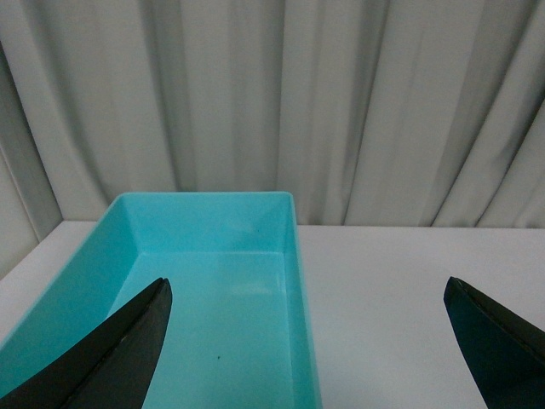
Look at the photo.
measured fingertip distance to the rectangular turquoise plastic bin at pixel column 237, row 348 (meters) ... 0.31
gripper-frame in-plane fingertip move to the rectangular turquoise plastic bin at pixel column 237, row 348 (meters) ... left by 0.05 and down by 0.25
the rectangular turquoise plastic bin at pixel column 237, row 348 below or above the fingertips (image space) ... below
